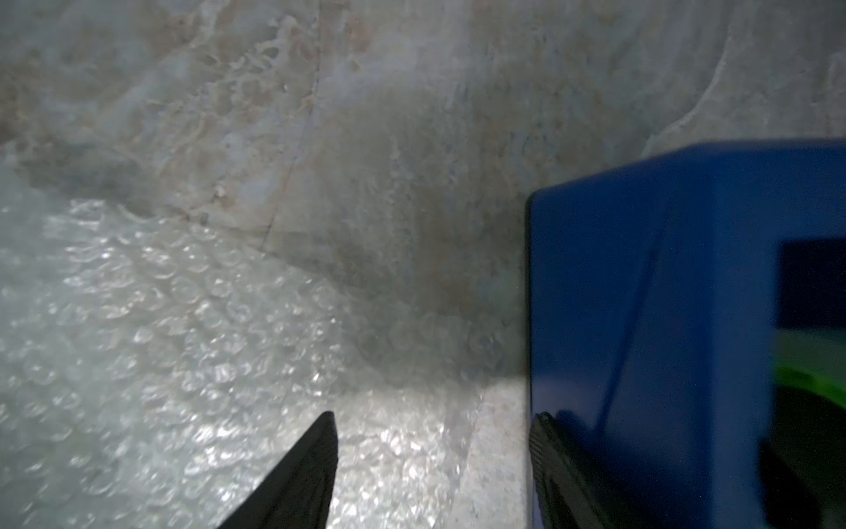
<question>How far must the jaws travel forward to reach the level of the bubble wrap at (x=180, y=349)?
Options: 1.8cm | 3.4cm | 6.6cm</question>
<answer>1.8cm</answer>
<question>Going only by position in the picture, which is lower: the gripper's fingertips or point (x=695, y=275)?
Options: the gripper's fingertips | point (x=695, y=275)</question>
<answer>the gripper's fingertips</answer>
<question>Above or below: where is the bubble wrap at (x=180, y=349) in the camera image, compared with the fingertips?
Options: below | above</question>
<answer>above</answer>
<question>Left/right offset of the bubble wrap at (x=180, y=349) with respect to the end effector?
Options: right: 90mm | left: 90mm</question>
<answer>left: 90mm</answer>
